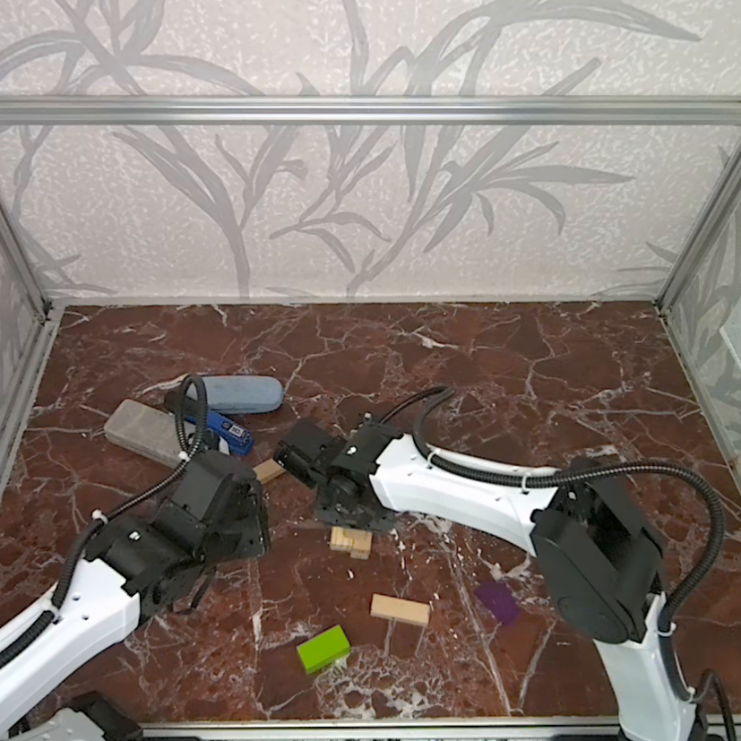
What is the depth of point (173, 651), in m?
0.84
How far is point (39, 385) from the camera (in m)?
1.12
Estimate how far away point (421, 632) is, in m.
0.86
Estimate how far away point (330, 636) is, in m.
0.83
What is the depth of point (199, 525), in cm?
60.7
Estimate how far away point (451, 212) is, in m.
1.15
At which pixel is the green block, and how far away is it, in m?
(328, 648), 0.826 m
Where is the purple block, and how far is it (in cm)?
(505, 606), 87.9 cm
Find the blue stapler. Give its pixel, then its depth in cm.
(185, 407), 103.9 cm
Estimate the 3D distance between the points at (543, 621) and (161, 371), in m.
0.71
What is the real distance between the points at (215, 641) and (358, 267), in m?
0.69
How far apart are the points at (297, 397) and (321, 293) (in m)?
0.26
